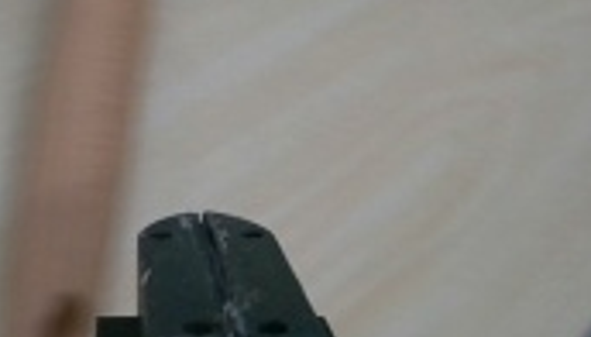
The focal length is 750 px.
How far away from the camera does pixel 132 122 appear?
0.576ft

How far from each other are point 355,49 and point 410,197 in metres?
0.048

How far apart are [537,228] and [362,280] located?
0.071m

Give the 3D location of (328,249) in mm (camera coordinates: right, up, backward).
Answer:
(7, -20, -190)

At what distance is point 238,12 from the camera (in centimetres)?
21.2

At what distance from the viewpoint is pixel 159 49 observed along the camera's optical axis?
0.625 ft

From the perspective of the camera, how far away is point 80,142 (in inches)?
6.02

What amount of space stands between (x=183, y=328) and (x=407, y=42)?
0.594 ft

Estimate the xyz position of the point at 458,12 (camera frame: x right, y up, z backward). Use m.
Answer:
(0.052, 0.051, -0.266)

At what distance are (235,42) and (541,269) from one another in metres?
0.108

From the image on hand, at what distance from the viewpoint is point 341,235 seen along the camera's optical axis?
0.638ft

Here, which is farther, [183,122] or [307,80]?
[307,80]

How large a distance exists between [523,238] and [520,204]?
12mm

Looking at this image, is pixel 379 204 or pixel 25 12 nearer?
pixel 25 12

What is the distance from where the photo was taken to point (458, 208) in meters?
0.222

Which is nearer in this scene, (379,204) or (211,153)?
(211,153)

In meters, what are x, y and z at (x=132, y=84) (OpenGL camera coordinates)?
(-0.037, 0.019, -0.168)

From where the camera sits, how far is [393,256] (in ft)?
0.658

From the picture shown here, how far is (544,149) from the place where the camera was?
0.256 m

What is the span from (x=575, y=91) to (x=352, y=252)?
0.127 meters

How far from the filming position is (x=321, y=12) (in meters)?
0.229
